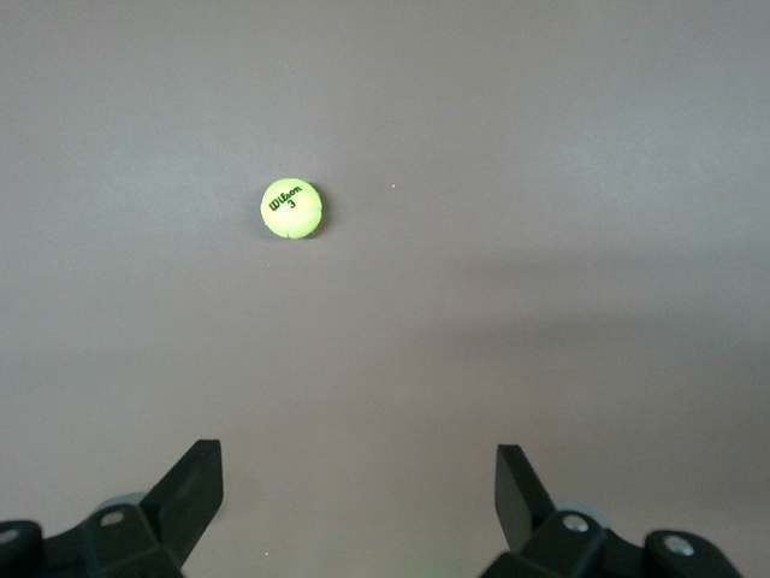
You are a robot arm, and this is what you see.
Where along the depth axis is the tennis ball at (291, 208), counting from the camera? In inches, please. 20.4
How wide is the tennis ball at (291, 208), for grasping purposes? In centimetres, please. 7.1
